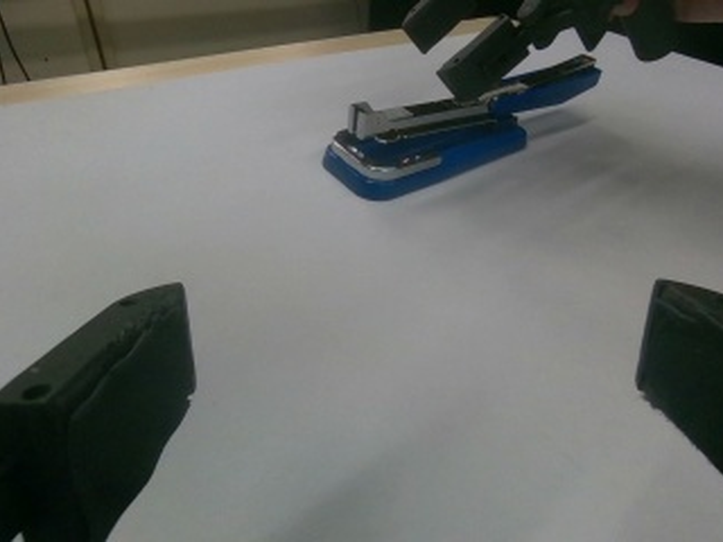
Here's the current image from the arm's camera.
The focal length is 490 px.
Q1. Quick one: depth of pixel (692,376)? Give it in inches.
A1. Roughly 3.1 inches

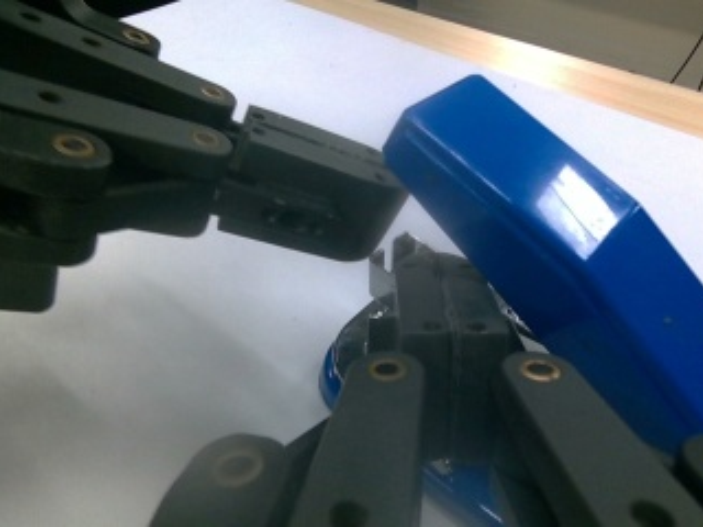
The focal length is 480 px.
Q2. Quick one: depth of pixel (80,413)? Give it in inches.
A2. Roughly 5.5 inches

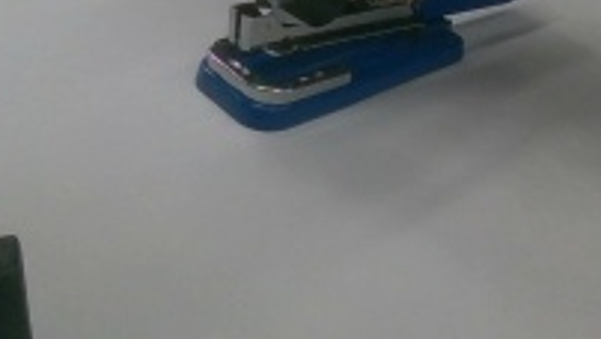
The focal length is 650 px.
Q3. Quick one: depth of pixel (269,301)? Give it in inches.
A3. Roughly 7.5 inches

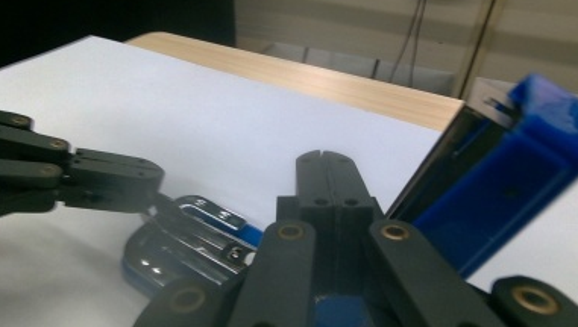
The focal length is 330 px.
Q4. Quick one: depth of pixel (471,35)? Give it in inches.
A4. Roughly 45.3 inches

